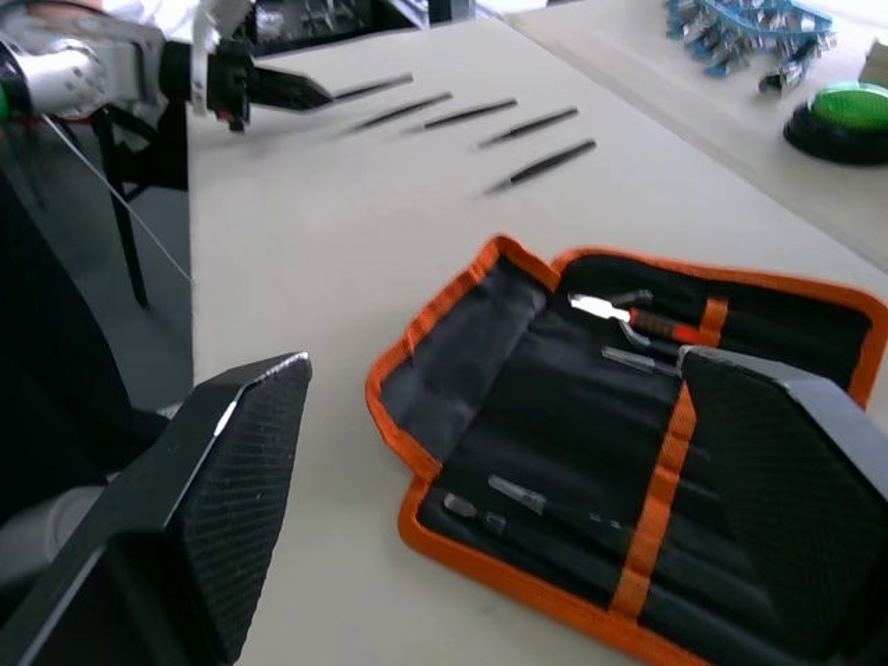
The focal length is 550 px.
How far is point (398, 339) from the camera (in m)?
0.277
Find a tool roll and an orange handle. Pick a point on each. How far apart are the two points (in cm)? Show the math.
Tool roll: pixel (562, 489), depth ≈ 22.7 cm
Orange handle: pixel (661, 326), depth ≈ 27.5 cm
Offset in the image plane ≈ 9.1 cm
Depth offset = 27.5 − 22.7 = 4.8 cm
Total distance = √(offset in the image plane² + depth offset²) = √(9.1² + 4.8²) = 10.3 cm
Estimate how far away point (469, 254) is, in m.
0.326
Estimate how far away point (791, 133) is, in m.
0.397
